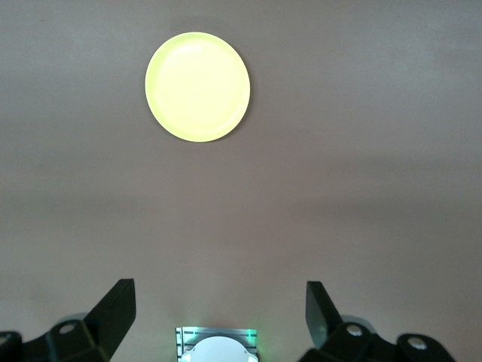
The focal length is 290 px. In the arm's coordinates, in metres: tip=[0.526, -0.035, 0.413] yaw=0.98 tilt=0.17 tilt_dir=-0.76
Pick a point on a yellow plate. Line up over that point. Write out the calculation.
Yellow plate: at (196, 75)
Spot straight below the gripper: (240, 152)
Offset right in the image: about -0.077 m
Offset up in the image: about 0.141 m
Image right, in the arm's axes = (cos(yaw), sin(yaw)) = (cos(0.98), sin(0.98)) = (0.557, 0.830)
Image up, in the arm's axes = (-sin(yaw), cos(yaw)) = (-0.830, 0.557)
Move = offset right * image right + offset up * image up = -0.077 * (0.557, 0.830) + 0.141 * (-0.830, 0.557) = (-0.160, 0.015) m
Target = tip + move = (0.526, -0.035) + (-0.160, 0.015) = (0.366, -0.020) m
Length of the move = sqrt((-0.160)^2 + 0.015^2) = 0.161 m
Already lined up (within 0.02 m)? 0.161 >= 0.02, so no
